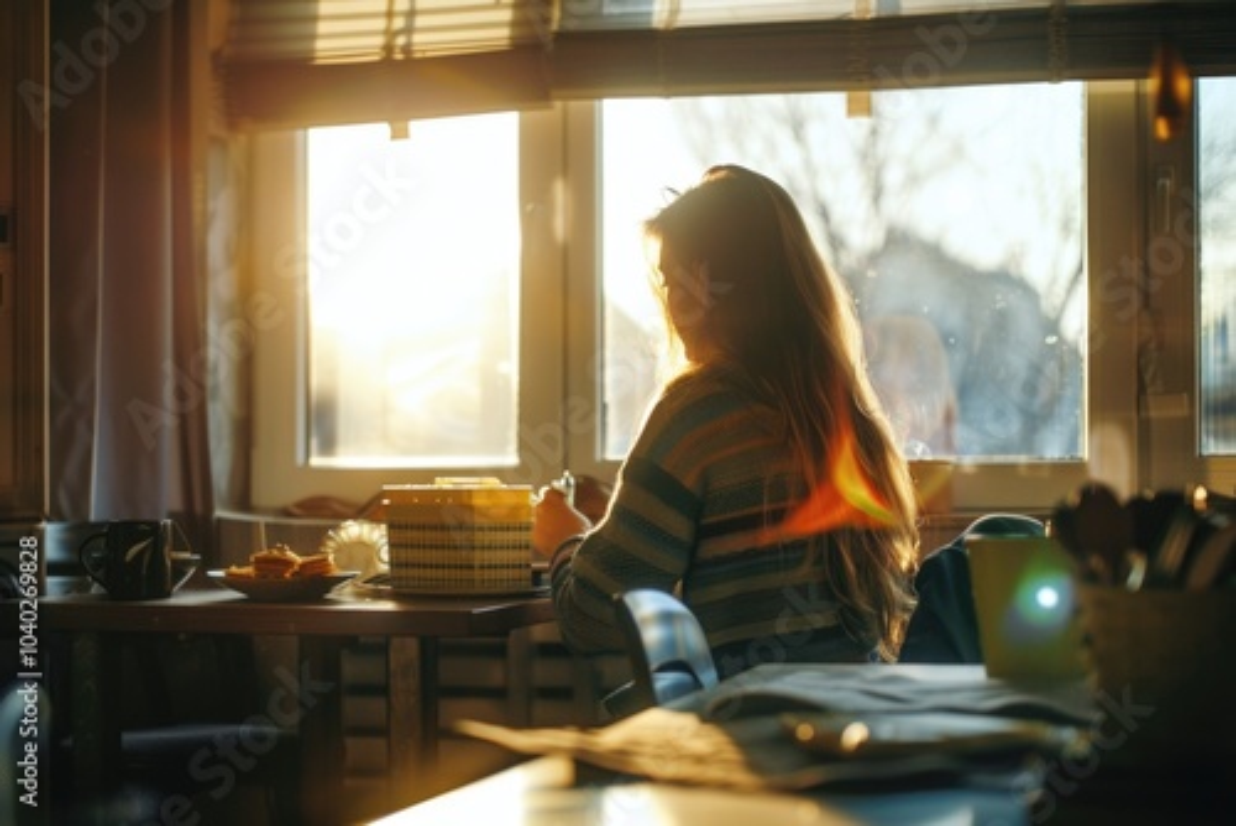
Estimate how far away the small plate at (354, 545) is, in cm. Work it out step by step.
Edges: (321, 549), (388, 549)
Real span ≈ 10.5 cm
Span in the image = 388 - 321 = 67 px
Focal length ≈ 1720 px
Distance = focal length * real span / span in the image = 1720 * 10.5 / 67 = 269.6 cm
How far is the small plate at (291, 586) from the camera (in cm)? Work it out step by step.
Edges: (208, 575), (355, 577)
Real span ≈ 19.2 cm
Span in the image = sqrt((355 - 208)^2 + (577 - 575)^2) = 147 px
Distance = focal length * real span / span in the image = 1720 * 19.2 / 147 = 224.7 cm
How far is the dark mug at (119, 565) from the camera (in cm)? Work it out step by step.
Edges: (78, 559), (171, 559)
Real span ≈ 12.4 cm
Span in the image = 171 - 78 = 93 px
Distance = focal length * real span / span in the image = 1720 * 12.4 / 93 = 229.3 cm
